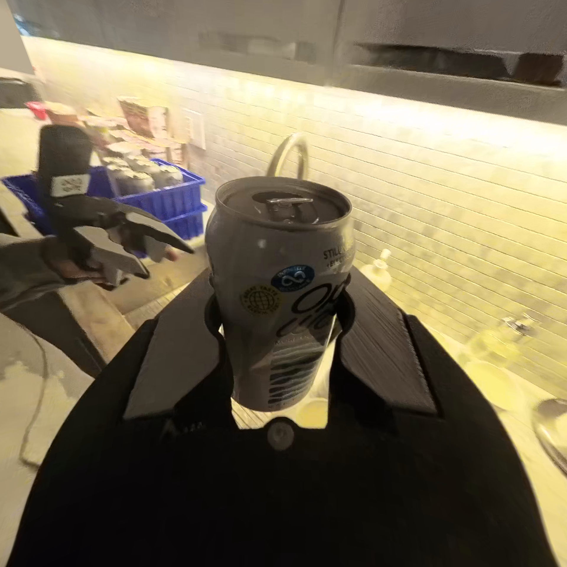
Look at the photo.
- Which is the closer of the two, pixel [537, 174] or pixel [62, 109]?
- Pixel [537, 174].
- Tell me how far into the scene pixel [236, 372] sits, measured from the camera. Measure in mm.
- 119 mm.
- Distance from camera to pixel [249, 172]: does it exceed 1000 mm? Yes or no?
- No.
